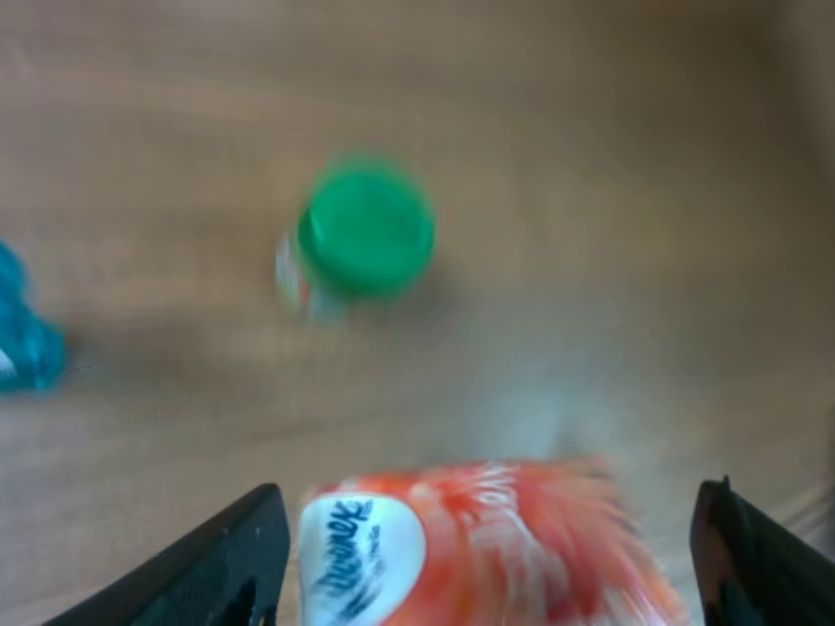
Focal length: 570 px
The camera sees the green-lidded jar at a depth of 28.4 cm.
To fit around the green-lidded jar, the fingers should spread 6.5 cm.
